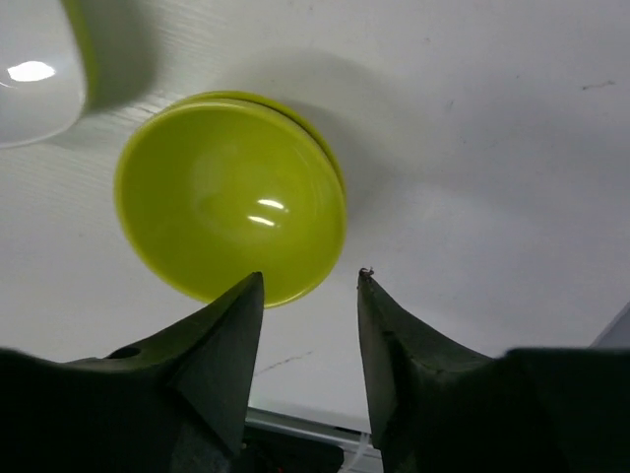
From where this photo was taken, how far away is the green bowl at column 231, row 197 in millimeters?
The estimated depth of the green bowl at column 231, row 197 from the camera is 229 millimeters.
How far apart are pixel column 90, row 42 and the green bowl at column 231, row 197 in real space, point to point in millimeters?
The actual distance between pixel column 90, row 42 and the green bowl at column 231, row 197 is close to 109 millimeters.
What's the range from the camera to pixel column 347, row 144 in millimeters?
The distance from the camera to pixel column 347, row 144 is 233 millimeters.
